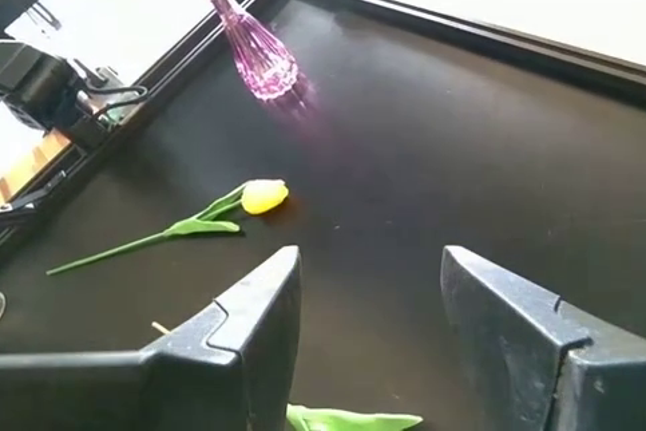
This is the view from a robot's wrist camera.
To line the gripper up with the yellow bloom, it needs to move 89 millimeters to the left.
Measured along the approach axis, the fingertips are short of the yellow bloom by 331 millimeters.
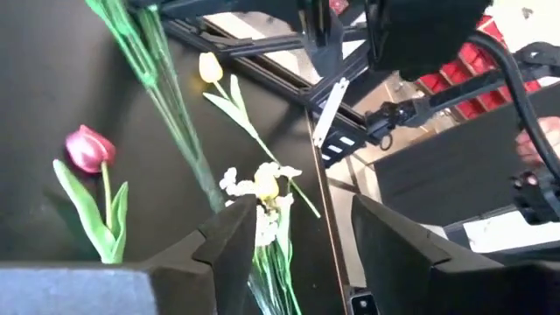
To line the gripper up with the green flower stem seen at column 109, row 223, it needs to move 169 millimeters to the left.
Measured along the approach axis, the fingertips are short of the dark red tulip seen at column 92, row 151 by 157 millimeters.
